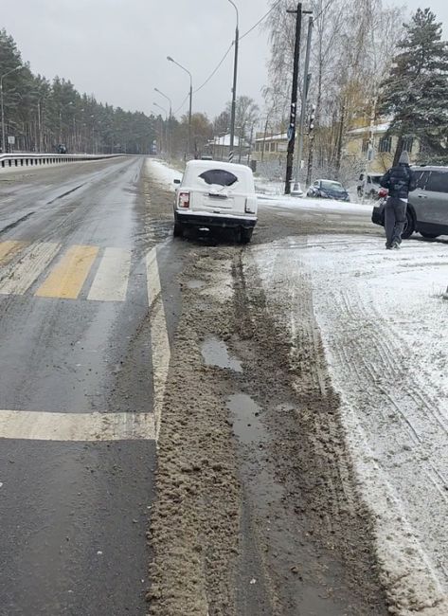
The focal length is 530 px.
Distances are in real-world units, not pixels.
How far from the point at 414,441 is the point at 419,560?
1075 mm

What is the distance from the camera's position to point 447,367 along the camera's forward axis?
14.7 ft

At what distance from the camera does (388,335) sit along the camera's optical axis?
537 centimetres

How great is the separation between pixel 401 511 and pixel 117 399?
2.11m

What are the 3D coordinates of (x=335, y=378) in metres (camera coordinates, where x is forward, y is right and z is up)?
(4.53, 0.95, -0.60)

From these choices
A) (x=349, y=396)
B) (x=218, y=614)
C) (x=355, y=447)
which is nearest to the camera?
(x=218, y=614)

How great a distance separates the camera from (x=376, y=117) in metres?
38.2

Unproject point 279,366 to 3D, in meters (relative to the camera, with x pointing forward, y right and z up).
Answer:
(4.87, 0.51, -0.53)

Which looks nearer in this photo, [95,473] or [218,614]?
[218,614]

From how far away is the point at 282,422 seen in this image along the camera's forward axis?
12.6ft

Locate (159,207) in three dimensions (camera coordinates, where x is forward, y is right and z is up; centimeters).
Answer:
(1711, -207, 325)

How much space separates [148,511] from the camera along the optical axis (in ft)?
9.09

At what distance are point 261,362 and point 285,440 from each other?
1.41 meters

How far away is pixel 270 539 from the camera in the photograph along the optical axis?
2.65 m

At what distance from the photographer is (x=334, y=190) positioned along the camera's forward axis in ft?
102

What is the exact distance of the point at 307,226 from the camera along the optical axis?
48.2 ft

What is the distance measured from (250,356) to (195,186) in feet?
22.6

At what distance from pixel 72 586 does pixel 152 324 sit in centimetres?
354

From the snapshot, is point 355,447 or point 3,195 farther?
point 3,195

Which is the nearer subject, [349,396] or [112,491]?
[112,491]

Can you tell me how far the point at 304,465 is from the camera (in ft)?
10.9

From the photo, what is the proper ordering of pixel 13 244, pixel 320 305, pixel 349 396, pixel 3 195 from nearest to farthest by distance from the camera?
pixel 349 396
pixel 320 305
pixel 13 244
pixel 3 195

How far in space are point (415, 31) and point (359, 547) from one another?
42.1 metres
